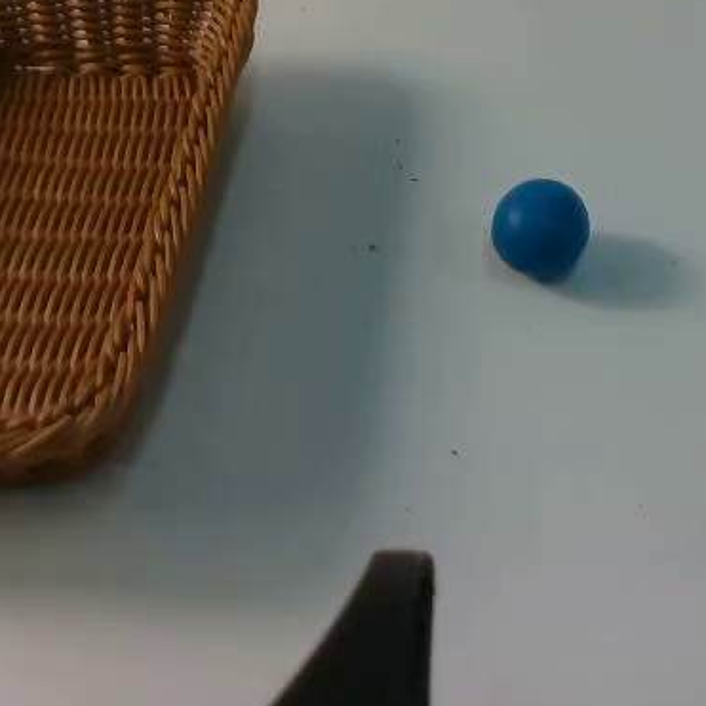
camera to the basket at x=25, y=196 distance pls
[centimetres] about 54.5 centimetres
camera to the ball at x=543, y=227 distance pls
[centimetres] about 49.7 centimetres
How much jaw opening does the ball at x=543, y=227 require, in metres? about 0.043 metres
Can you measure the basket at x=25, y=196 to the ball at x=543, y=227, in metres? about 0.245 metres
